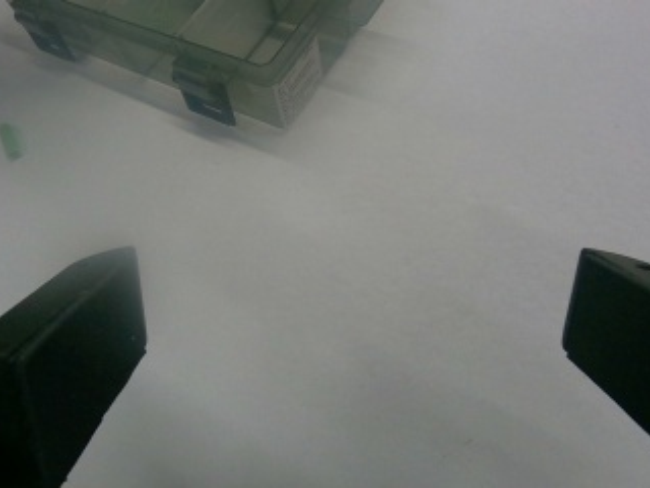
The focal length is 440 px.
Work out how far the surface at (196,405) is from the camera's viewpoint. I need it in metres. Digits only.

0.165

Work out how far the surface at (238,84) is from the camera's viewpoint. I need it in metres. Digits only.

0.188

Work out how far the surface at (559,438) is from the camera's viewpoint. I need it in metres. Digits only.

0.148

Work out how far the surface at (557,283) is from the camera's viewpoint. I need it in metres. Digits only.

0.169

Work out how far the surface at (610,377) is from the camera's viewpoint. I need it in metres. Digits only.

0.084

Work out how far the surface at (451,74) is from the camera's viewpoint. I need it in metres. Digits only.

0.216

